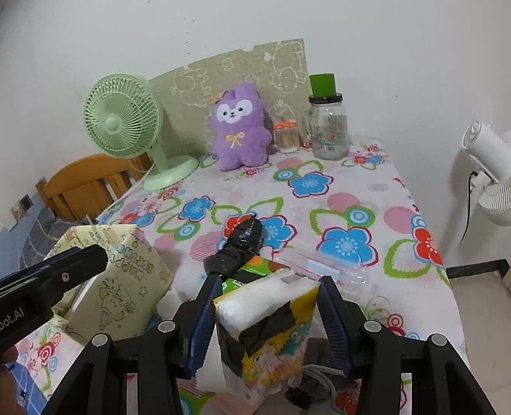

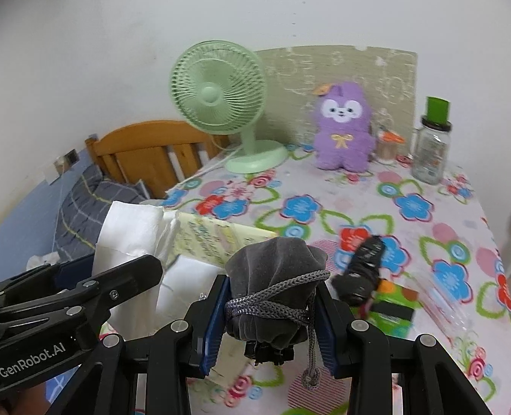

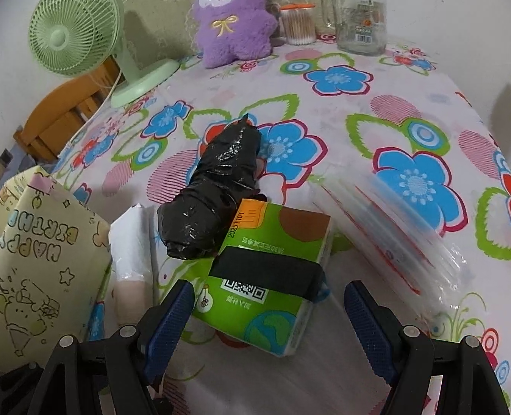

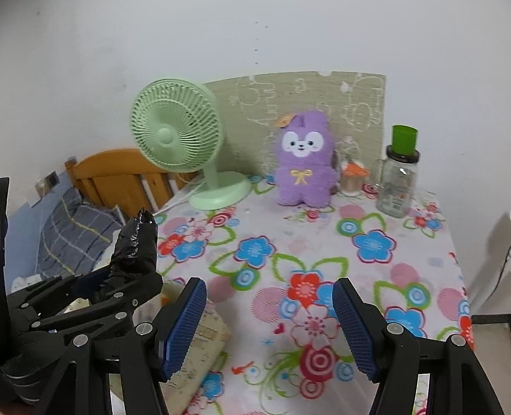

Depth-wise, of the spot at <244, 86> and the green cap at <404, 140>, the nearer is the green cap at <404, 140>.
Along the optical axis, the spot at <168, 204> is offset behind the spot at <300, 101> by 4.3 in.
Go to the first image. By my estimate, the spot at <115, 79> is 15.3 in from the camera.
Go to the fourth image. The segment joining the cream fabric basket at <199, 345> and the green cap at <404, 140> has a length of 18.0 in.
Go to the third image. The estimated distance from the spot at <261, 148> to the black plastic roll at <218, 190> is 2.9 in.
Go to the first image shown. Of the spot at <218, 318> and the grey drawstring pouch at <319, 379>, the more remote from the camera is the grey drawstring pouch at <319, 379>.
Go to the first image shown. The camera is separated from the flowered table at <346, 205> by 13.8 in.
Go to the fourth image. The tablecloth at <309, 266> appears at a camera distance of 14.7 in.
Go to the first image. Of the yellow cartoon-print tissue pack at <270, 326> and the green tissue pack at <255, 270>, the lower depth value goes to the yellow cartoon-print tissue pack.
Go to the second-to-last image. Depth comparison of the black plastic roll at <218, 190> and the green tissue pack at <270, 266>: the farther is the black plastic roll.
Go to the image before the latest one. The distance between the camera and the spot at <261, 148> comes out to 7.6 in.
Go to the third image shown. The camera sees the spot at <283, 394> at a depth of 3.6 in.
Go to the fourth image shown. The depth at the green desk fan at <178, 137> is 16.7 in.
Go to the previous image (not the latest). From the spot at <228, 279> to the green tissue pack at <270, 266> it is 0.8 in.
